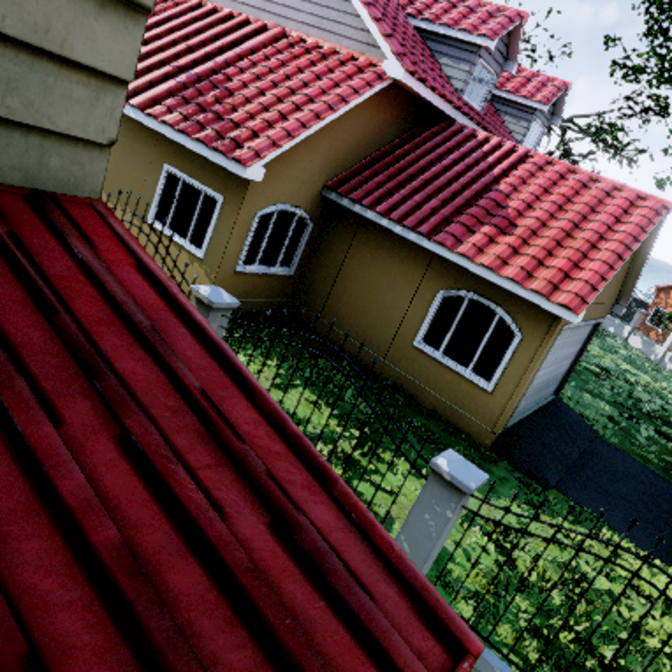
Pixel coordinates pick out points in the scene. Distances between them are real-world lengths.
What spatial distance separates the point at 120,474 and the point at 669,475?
56.9 feet

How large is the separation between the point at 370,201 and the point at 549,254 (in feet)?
13.0

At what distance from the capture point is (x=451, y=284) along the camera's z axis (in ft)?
39.3

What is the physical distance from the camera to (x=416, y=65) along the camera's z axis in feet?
41.8

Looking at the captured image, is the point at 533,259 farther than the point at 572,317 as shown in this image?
Yes

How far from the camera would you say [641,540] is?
1091 centimetres

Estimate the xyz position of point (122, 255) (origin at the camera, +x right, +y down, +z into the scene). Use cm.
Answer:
(-77, -29, 203)

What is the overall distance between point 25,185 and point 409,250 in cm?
1091

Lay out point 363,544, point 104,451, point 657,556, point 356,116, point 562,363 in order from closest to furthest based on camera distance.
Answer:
point 104,451 → point 363,544 → point 657,556 → point 356,116 → point 562,363

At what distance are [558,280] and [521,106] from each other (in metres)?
12.5

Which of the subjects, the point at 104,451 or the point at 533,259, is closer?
the point at 104,451

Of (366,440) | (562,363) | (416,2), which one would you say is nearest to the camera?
(366,440)

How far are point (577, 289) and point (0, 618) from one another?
10.8 metres

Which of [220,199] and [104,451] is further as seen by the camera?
[220,199]

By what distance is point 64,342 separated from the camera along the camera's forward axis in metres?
1.52

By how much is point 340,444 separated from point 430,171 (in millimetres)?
7137

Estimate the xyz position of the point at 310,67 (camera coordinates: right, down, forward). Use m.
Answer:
(-0.58, -6.17, 12.74)

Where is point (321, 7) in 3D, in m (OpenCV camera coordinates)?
(-0.36, -8.00, 13.48)

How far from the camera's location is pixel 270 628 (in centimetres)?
117

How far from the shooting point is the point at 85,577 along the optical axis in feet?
3.49

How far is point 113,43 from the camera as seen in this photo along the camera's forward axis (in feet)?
6.54

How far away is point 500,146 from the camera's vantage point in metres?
14.0

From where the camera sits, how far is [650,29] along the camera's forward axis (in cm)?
1678
